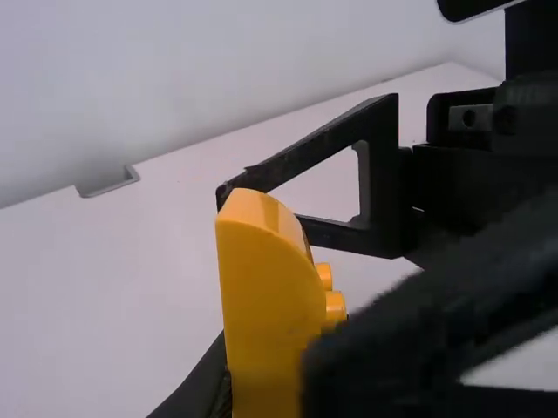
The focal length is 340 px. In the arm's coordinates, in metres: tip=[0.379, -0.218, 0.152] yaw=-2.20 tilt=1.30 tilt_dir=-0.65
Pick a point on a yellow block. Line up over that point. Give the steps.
Yellow block: pixel (266, 305)
Where the gripper would land: (288, 335)
Gap right in the image ≈ -0.008 m
Gap up in the image ≈ -0.012 m (as if seen from straight overhead; perspective puts the point's pixel above the landing spot)
Image right, in the arm's axes = (cos(yaw), sin(yaw)) = (cos(-2.20), sin(-2.20)) = (-0.589, -0.808)
Image up, in the arm's axes = (-sin(yaw), cos(yaw)) = (0.808, -0.589)
Move = gap right * image right + gap up * image up = -0.008 * (-0.589, -0.808) + (-0.012) * (0.808, -0.589) = (-0.005, 0.014) m
Goal = tip + move = (0.379, -0.218) + (-0.005, 0.014) = (0.374, -0.204) m
Length of the move = sqrt((-0.005)^2 + 0.014^2) = 0.015 m
Lined up already (within 0.02 m)? 0.015 < 0.02, so yes
